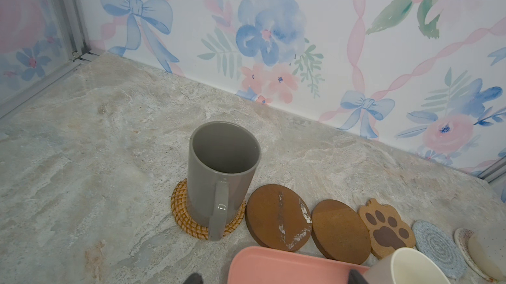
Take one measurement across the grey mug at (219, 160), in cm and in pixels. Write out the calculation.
True span: about 13.0 cm
Endpoints: (195, 221), (235, 124)
Span in pixels = sqrt((235 - 195)^2 + (221 - 124)^2) = 105 px
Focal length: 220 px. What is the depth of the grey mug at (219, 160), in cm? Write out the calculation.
Depth = focal length * true span / span in pixels = 220 * 13.0 / 105 = 27.2 cm
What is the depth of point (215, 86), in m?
0.558
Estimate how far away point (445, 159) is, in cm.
70.0
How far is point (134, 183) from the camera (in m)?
0.312
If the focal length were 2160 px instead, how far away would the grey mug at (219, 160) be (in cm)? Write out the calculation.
Depth = focal length * true span / span in pixels = 2160 * 13.0 / 105 = 267.4 cm
